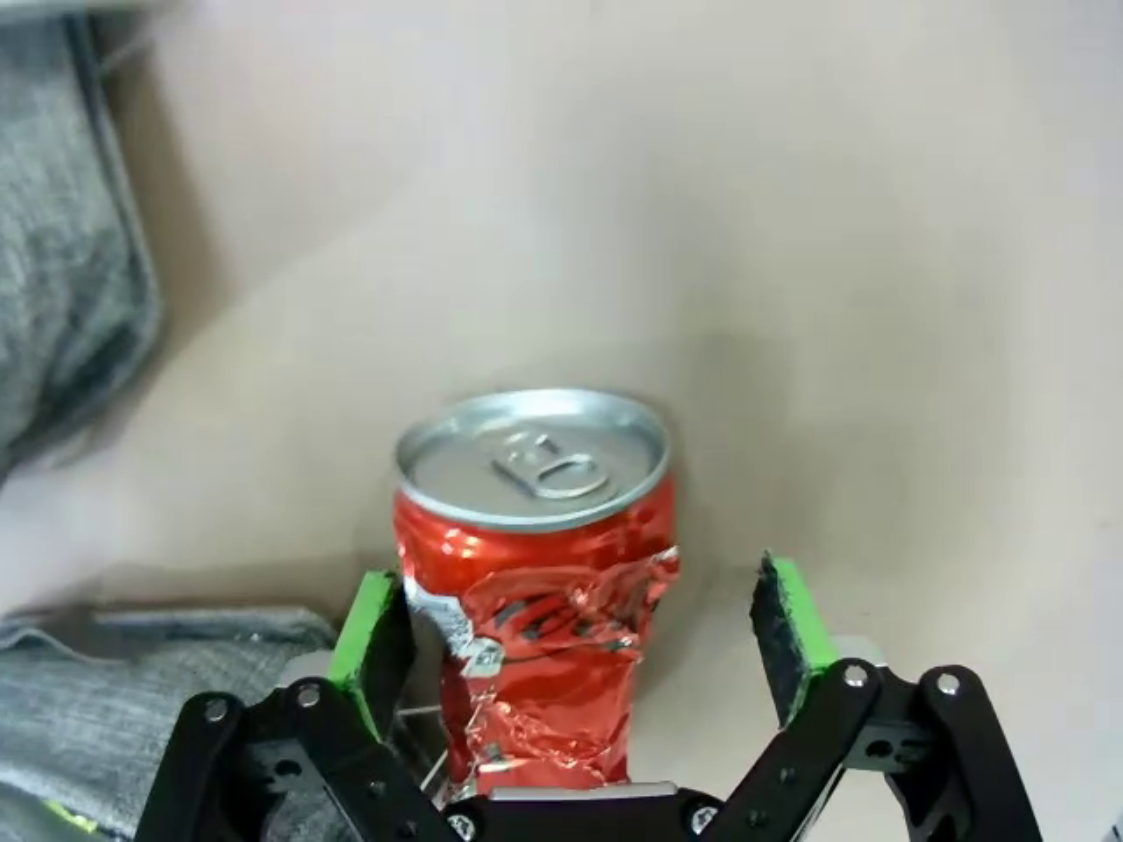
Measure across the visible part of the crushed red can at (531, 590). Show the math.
Real size ~ 5.4 cm
Edges: (407, 599), (675, 580)
Size in pixels = sqrt((675 - 407)**2 + (599 - 580)**2) = 269 px
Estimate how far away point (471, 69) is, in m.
0.116
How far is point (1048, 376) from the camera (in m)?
0.130
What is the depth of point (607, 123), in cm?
11.9
